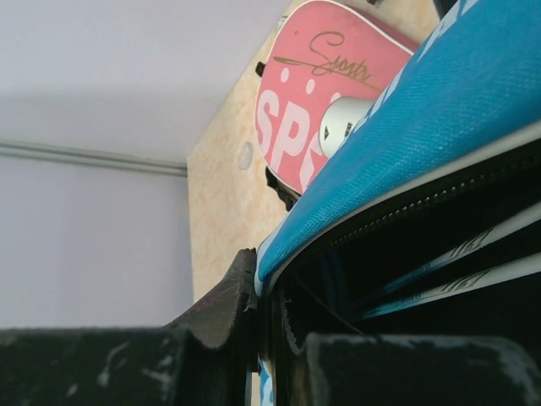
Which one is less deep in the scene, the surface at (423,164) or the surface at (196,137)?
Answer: The surface at (423,164) is nearer.
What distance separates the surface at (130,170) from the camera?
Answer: Roughly 967 mm.
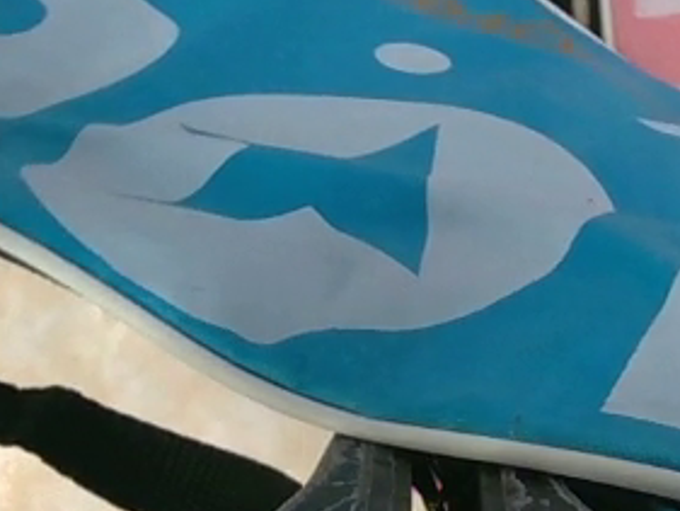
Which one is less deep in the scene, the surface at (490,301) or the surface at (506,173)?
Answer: The surface at (490,301) is nearer.
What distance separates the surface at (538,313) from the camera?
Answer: Roughly 146 mm.
